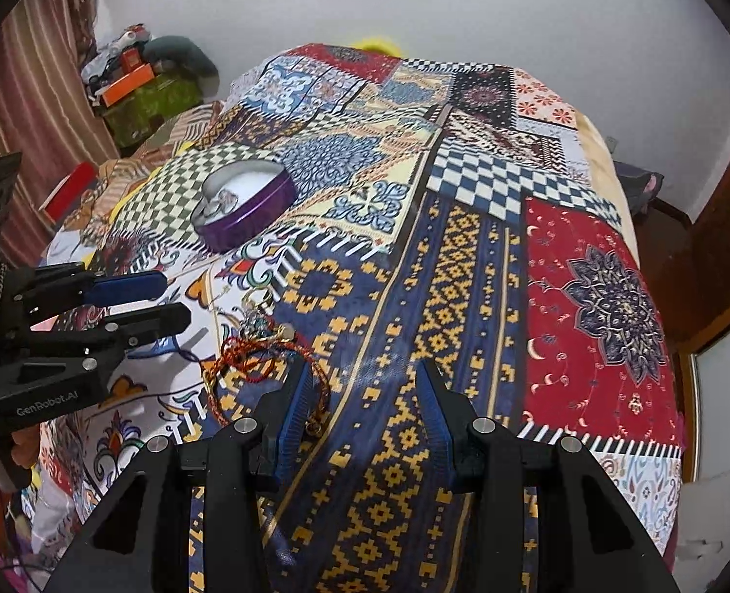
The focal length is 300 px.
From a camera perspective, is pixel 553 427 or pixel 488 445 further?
pixel 553 427

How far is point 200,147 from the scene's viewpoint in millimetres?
396

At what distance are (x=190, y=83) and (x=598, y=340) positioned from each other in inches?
75.44

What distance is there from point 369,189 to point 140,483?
218 millimetres

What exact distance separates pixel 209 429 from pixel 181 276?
0.165 metres

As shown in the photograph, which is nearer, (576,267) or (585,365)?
(585,365)

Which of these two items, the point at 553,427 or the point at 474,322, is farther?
the point at 474,322

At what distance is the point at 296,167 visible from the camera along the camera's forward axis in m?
0.289

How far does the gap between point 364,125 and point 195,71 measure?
1.545 meters

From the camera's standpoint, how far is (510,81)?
47.6 centimetres

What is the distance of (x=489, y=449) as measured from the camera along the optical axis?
0.067 m

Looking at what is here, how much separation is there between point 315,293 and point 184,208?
0.785 feet

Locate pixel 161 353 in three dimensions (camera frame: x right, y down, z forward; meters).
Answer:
(-0.122, 0.034, 0.149)

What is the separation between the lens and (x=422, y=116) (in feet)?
1.100

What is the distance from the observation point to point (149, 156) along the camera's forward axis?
772 millimetres

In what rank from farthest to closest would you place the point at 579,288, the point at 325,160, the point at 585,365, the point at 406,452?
1. the point at 325,160
2. the point at 579,288
3. the point at 585,365
4. the point at 406,452

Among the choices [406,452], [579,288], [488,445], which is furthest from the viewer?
[579,288]

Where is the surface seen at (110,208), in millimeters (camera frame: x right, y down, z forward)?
(-697, -242, 580)

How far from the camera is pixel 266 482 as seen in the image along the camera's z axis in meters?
0.064

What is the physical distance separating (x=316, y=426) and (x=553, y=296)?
167 millimetres

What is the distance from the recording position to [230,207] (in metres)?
0.242

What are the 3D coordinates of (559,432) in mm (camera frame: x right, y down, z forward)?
(100, 70, 118)

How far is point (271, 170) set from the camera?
25.0 centimetres
